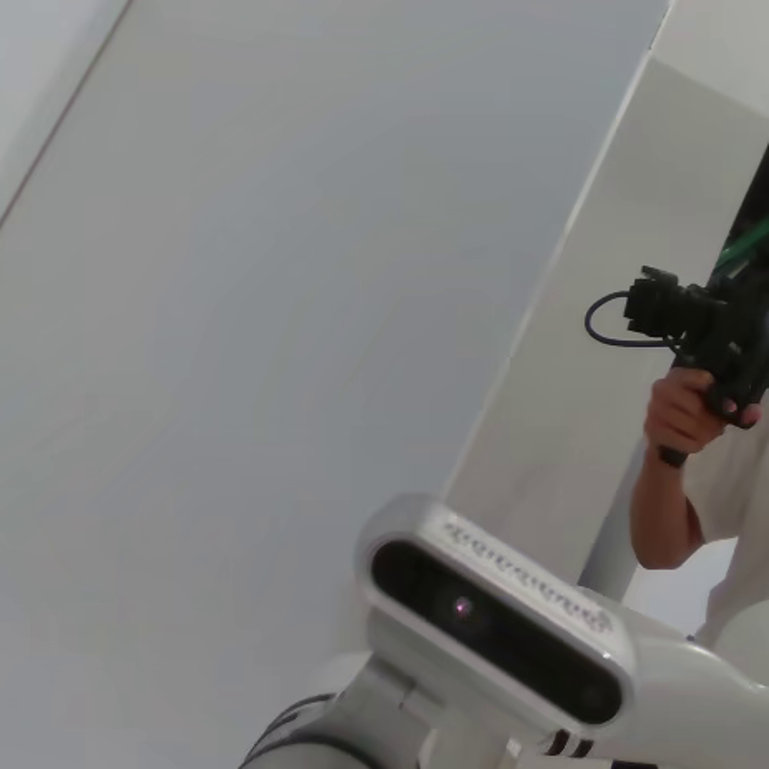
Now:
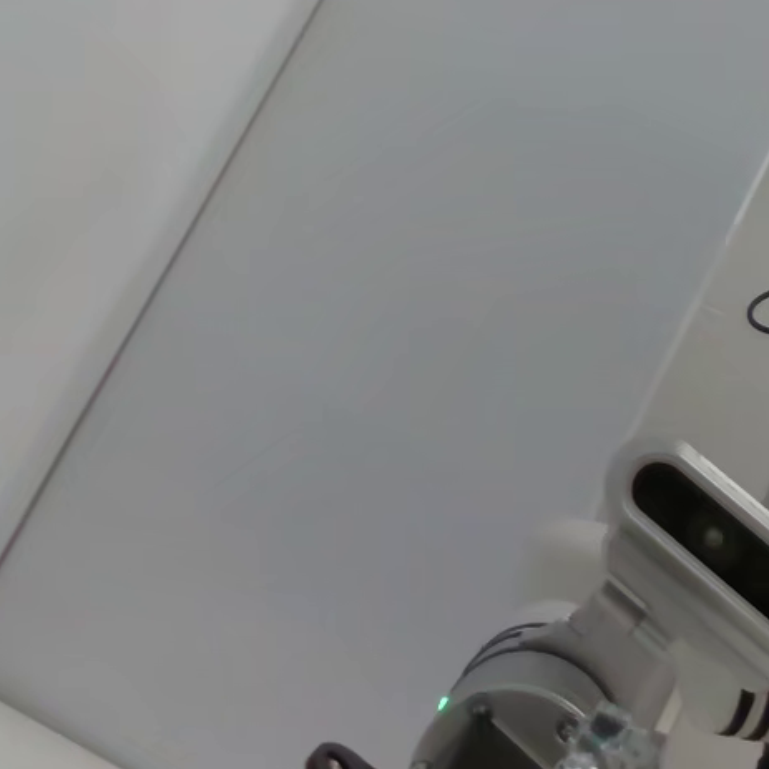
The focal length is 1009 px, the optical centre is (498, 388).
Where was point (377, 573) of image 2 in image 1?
[211, 607]
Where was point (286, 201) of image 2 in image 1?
[97, 214]
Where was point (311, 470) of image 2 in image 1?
[134, 502]
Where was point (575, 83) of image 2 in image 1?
[404, 90]
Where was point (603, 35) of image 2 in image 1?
[431, 41]
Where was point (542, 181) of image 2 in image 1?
[373, 191]
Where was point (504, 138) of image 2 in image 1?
[332, 146]
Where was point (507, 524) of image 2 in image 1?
[349, 546]
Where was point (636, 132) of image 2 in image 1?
[468, 140]
